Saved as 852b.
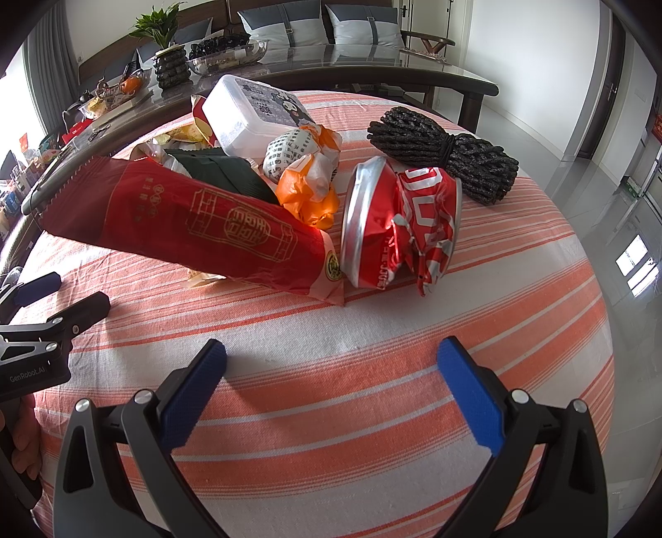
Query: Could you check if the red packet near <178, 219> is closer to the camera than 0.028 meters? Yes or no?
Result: no
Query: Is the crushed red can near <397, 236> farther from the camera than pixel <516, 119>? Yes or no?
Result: no
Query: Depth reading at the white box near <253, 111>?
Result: 0.128 meters
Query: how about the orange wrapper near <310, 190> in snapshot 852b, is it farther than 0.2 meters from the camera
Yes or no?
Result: no
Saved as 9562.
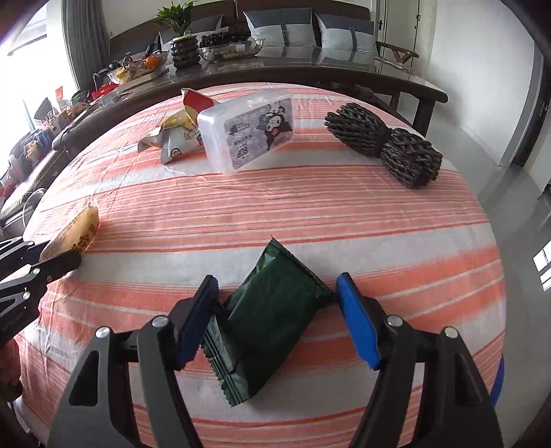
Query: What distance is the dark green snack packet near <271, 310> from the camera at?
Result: 0.098 meters
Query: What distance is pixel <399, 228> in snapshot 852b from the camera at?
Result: 0.085 meters
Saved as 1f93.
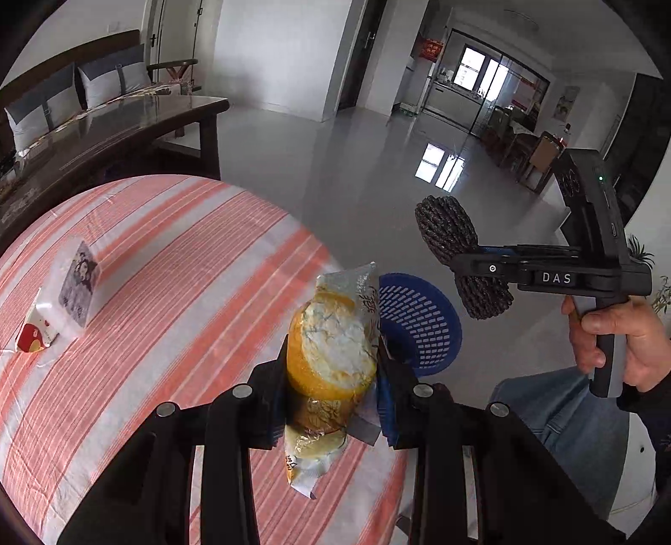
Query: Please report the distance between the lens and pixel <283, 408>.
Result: 0.082 meters
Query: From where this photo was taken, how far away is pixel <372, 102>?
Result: 2.948 meters
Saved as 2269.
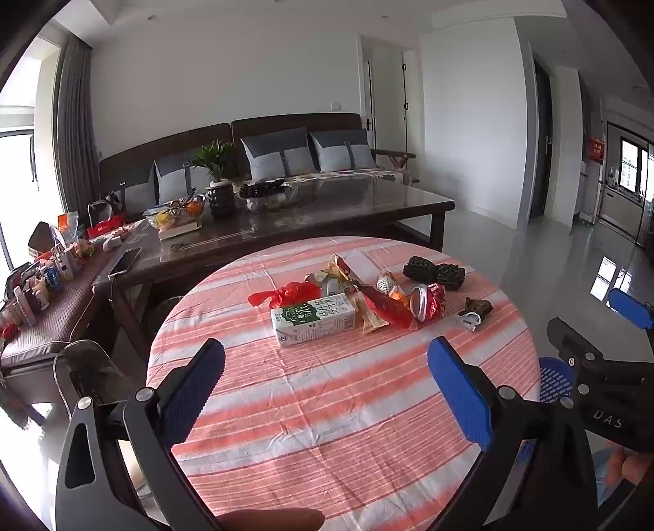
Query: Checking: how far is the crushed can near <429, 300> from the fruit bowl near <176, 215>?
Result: 0.787 meters
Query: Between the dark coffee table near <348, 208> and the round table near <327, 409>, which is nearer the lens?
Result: the round table
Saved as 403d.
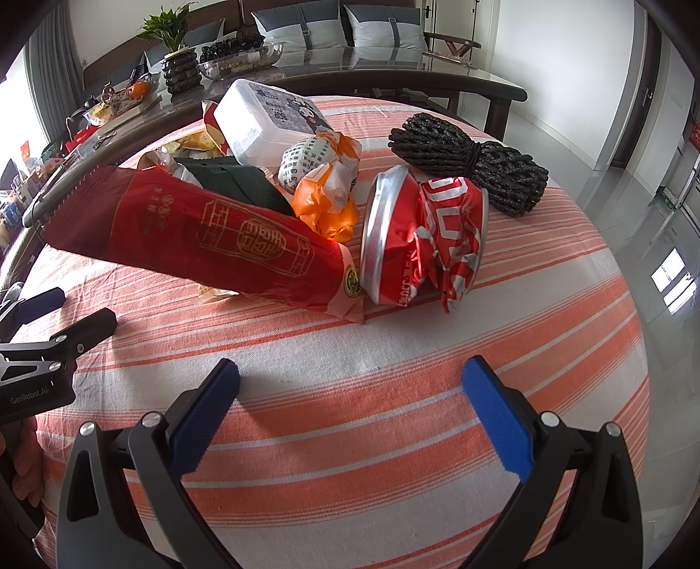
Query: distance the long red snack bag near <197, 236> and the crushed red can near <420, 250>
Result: 0.064 meters
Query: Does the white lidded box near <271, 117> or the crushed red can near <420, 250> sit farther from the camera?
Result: the white lidded box
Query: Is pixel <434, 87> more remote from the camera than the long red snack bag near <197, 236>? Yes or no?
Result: yes
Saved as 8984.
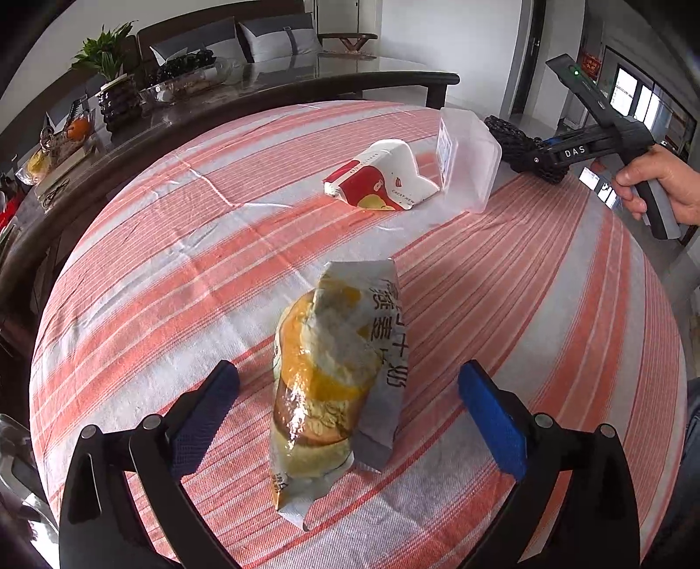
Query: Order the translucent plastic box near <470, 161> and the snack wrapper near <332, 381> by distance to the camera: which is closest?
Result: the snack wrapper
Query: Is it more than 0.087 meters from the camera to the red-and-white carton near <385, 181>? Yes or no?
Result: yes
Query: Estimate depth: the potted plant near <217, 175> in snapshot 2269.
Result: 0.793 meters
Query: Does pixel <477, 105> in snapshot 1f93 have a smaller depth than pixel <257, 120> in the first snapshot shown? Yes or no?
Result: no
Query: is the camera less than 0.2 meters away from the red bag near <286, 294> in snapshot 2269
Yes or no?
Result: no
